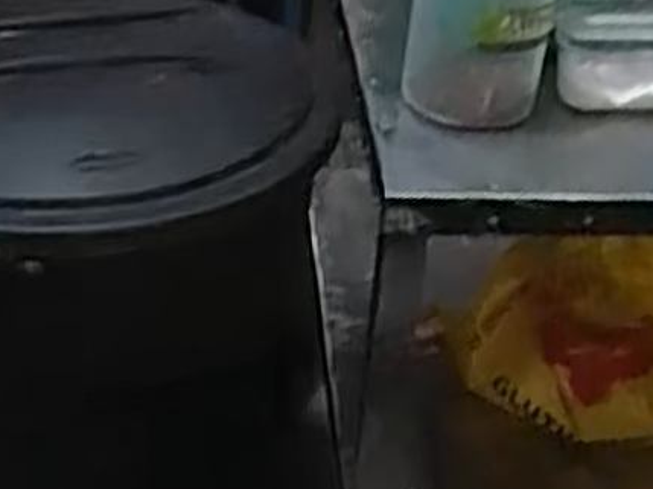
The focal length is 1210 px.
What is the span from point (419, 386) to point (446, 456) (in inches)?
3.65

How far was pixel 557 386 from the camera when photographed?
4.617 feet

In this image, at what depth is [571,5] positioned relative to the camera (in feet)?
3.723

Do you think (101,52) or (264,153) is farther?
(101,52)

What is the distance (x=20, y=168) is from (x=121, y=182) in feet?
0.330

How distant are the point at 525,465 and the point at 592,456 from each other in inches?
3.13

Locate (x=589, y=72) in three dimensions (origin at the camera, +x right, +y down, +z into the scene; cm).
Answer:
(25.0, -16.4, 115.9)

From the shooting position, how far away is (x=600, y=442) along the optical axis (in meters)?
1.416

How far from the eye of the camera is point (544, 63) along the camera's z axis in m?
1.139

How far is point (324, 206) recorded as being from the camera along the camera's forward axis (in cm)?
178.3

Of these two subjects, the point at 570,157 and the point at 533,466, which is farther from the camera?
the point at 533,466

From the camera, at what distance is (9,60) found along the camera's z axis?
1168 millimetres

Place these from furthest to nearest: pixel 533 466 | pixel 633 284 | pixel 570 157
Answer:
pixel 533 466 → pixel 633 284 → pixel 570 157

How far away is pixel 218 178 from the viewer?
107.3 cm

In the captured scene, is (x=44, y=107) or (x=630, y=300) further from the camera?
(x=630, y=300)

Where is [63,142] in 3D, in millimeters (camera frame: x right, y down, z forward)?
(-245, -95, 1115)

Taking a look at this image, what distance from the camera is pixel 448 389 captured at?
1.467 metres

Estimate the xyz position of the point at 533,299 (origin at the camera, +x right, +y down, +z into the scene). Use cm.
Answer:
(23.2, 6.1, 138.2)

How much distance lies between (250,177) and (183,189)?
6.5 cm

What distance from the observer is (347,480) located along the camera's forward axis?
1401 mm

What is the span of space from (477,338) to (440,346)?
4.9cm

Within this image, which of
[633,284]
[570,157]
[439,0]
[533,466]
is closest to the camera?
[439,0]
